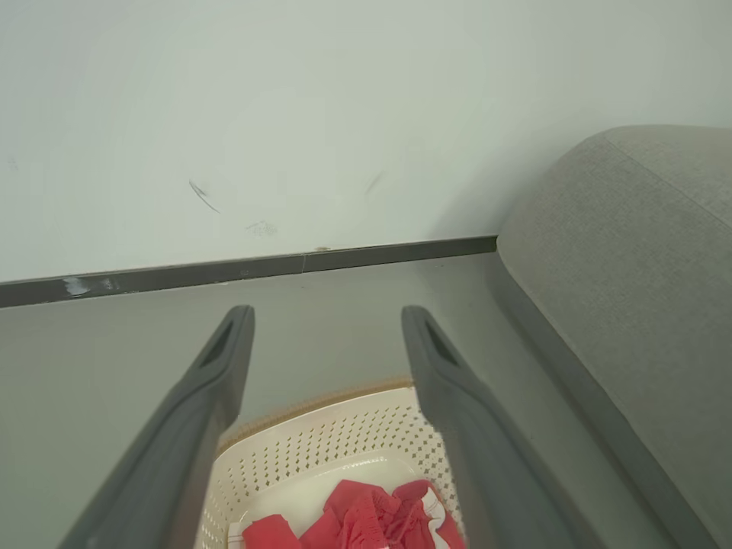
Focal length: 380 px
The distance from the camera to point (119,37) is 33 cm.
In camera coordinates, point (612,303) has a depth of 47 cm.
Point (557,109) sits 59 cm from the camera.
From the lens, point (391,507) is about 40 cm away.
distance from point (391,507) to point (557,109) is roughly 60 cm
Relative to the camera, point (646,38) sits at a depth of 53 cm.
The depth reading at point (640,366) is 44 cm.
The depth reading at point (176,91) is 38 cm.
